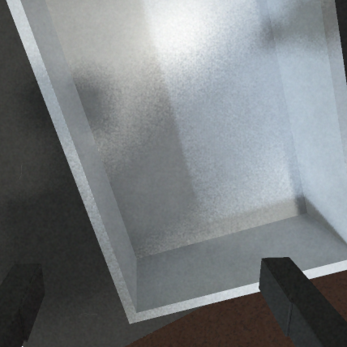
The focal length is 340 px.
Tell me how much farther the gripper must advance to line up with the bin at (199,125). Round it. 15cm
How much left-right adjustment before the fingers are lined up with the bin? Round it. Right: 4cm
